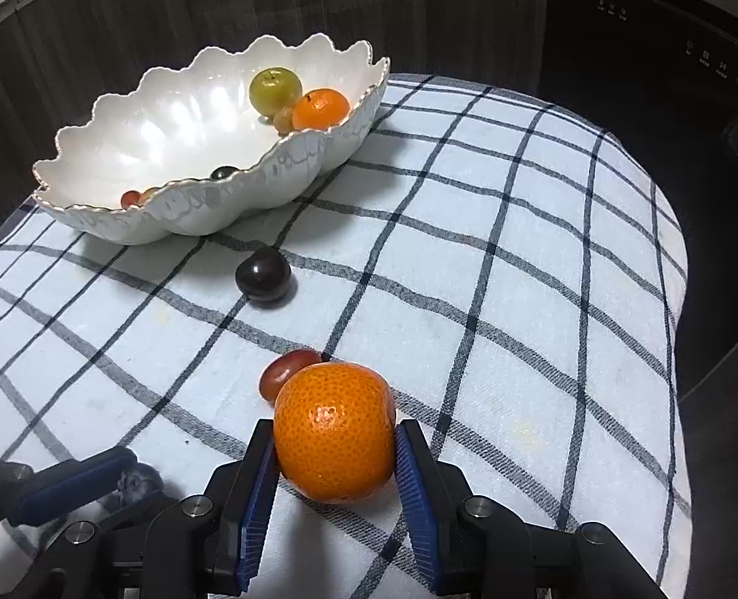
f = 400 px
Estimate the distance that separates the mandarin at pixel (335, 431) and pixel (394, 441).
1.9 cm.

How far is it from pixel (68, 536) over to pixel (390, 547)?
10.6 cm.

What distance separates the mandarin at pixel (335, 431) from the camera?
10.1 cm.

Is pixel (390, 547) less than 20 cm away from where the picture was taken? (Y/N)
Y.

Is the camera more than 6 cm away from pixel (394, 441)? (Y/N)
Y.

